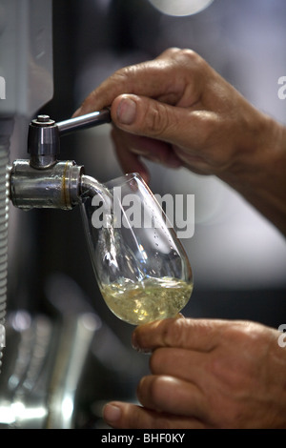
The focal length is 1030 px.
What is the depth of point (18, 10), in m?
0.672
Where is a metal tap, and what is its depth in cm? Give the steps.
Location: (47, 167)
Endpoints: (27, 209), (88, 113)
Apparent size = sqrt((88 - 27)^2 + (209 - 113)^2) = 114 px
Actual size: about 7.2 cm
Distance = focal length * actual size / apparent size = 1030 * 7.2 / 114 = 65.1 cm
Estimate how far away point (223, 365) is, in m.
0.673
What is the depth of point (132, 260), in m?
0.663
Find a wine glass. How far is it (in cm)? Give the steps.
Location: (134, 250)
Endpoints: (91, 177), (161, 318)
Apparent size = sqrt((161 - 91)^2 + (318 - 177)^2) = 157 px
Actual size: about 10.2 cm
Distance = focal length * actual size / apparent size = 1030 * 10.2 / 157 = 66.9 cm
